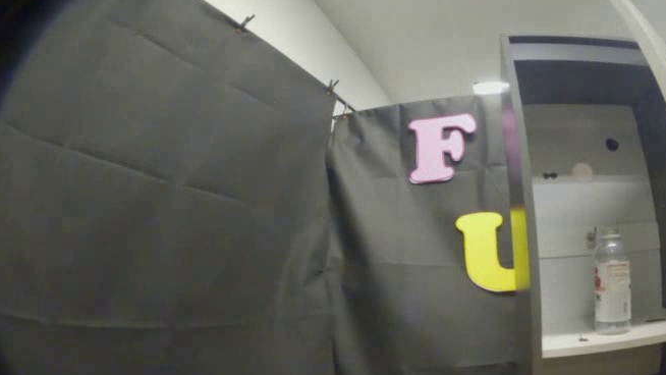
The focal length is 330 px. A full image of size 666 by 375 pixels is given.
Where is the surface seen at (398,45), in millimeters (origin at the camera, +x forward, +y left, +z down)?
(2820, -501, -1549)

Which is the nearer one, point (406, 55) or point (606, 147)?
point (606, 147)

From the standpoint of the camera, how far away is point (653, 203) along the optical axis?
515 millimetres

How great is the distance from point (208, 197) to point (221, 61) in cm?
51.5

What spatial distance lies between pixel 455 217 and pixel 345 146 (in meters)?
0.641

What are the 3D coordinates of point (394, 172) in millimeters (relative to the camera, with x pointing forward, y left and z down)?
(1307, -247, -69)

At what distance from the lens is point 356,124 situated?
5.106ft

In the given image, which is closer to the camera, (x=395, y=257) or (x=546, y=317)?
(x=546, y=317)

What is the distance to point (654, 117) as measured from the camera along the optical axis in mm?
481

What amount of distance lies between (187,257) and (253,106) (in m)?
0.619

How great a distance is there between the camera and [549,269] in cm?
59.9

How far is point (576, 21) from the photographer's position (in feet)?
6.009

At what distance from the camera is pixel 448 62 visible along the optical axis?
2931 mm

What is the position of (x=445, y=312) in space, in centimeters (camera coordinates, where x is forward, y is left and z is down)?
(94.1, -34.8, 46.4)

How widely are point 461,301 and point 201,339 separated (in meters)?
0.815

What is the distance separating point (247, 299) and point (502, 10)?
2774 millimetres

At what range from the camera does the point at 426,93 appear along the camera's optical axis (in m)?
3.546

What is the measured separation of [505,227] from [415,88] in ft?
9.556

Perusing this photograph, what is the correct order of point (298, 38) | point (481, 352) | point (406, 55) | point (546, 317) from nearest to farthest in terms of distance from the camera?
point (546, 317)
point (481, 352)
point (298, 38)
point (406, 55)

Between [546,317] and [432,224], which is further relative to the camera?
[432,224]

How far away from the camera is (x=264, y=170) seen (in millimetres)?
1124

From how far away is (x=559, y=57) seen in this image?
0.500 m

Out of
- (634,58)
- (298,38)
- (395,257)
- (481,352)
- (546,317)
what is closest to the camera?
(634,58)
